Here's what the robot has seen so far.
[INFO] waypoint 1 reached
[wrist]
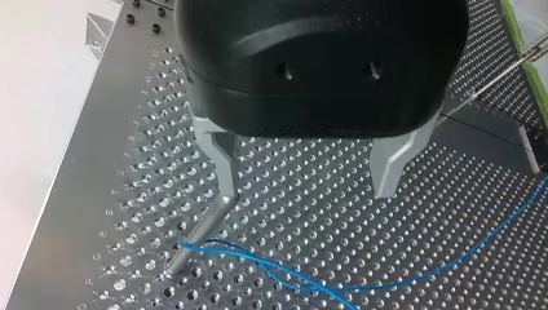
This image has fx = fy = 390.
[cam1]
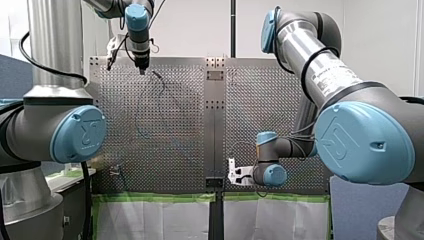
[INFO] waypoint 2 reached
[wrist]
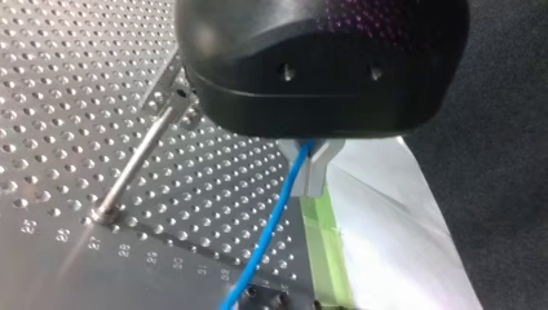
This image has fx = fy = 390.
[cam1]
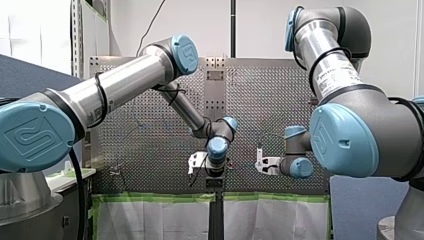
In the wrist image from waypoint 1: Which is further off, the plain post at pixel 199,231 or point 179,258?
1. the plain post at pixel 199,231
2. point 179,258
2
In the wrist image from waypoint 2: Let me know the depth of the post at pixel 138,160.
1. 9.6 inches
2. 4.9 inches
1
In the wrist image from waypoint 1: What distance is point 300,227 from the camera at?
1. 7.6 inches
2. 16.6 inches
2
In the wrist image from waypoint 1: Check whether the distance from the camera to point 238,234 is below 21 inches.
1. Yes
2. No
1
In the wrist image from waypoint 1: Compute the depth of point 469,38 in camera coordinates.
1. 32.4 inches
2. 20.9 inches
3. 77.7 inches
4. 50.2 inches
1
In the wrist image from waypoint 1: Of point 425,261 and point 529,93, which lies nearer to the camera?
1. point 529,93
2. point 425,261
2
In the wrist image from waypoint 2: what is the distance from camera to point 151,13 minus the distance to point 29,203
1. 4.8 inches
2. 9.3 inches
2
